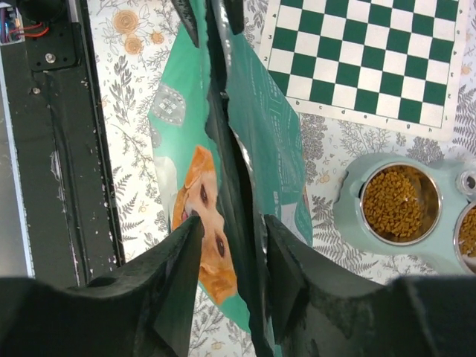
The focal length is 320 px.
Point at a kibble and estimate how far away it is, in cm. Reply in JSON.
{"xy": [391, 204], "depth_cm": 47.8}
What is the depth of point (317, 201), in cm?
50.2
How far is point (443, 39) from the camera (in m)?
0.531
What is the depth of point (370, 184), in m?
0.480
